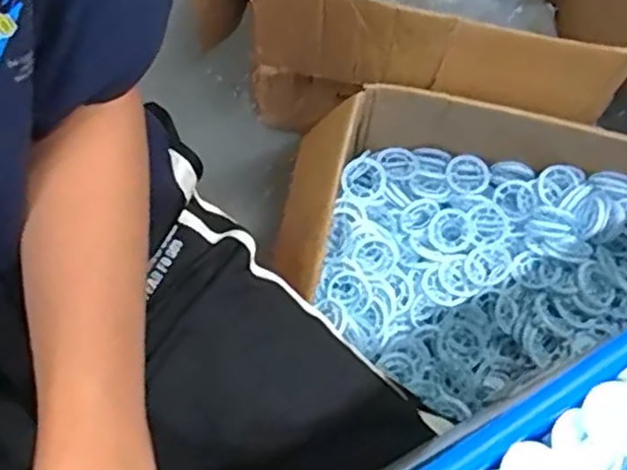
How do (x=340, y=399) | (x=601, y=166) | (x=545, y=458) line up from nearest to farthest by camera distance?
(x=545, y=458), (x=340, y=399), (x=601, y=166)

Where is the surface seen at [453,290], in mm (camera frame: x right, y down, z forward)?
(175, 66, 835)

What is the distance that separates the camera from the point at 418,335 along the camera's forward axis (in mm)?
842

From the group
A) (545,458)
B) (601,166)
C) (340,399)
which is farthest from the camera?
(601,166)

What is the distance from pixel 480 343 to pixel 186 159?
1.472 feet

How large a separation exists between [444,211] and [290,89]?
0.326 m

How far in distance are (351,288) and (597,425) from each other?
53.3 cm

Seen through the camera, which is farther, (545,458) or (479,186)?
(479,186)

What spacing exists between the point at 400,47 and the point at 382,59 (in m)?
0.035

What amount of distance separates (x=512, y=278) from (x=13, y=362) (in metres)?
0.567

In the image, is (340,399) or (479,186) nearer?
(340,399)

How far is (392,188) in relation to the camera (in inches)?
34.90

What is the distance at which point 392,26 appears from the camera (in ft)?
2.573

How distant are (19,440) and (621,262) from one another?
688mm

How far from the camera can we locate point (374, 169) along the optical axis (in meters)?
0.889

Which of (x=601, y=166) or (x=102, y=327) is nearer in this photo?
(x=102, y=327)

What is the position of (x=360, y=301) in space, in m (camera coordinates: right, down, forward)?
(0.059, 0.080, 0.838)

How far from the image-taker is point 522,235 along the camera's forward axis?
0.838 meters

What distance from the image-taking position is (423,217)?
2.893ft

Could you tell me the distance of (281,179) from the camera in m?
1.131

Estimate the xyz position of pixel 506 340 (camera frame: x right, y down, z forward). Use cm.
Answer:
(23.2, 12.4, 80.9)

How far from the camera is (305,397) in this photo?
552 millimetres

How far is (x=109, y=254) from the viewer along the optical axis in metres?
0.347
